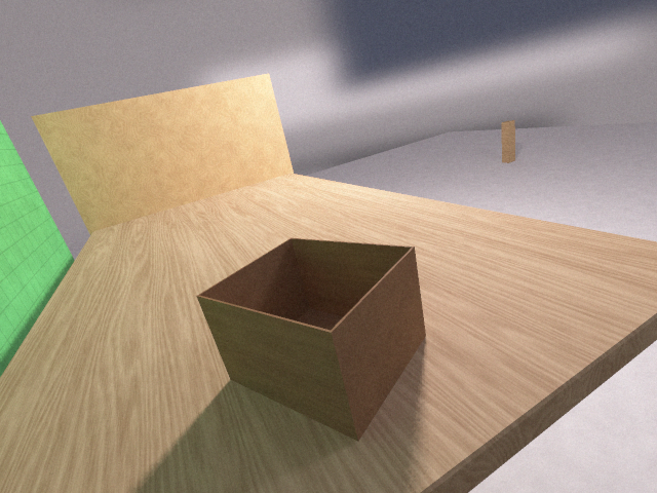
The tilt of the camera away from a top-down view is 68°.
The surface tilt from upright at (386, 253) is 0°.
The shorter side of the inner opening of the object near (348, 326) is 11.8 centimetres.
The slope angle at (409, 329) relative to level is 90°.
